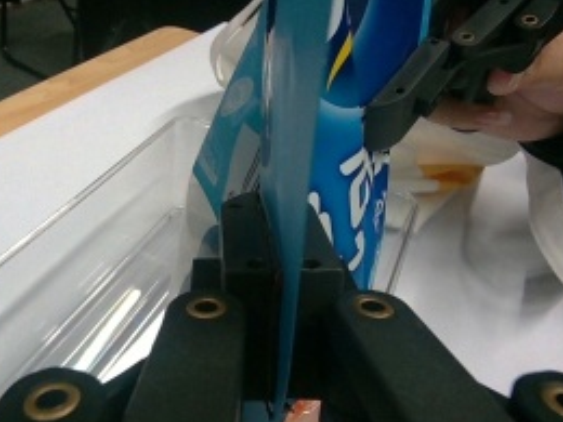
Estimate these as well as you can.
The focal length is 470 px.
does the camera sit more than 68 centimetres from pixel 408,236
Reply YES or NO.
NO

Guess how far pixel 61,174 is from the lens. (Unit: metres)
0.358 metres

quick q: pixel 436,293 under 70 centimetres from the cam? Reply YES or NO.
YES

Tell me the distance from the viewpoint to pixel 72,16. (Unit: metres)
1.979 metres

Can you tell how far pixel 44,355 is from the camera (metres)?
0.238 metres

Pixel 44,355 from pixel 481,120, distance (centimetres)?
25.8 centimetres

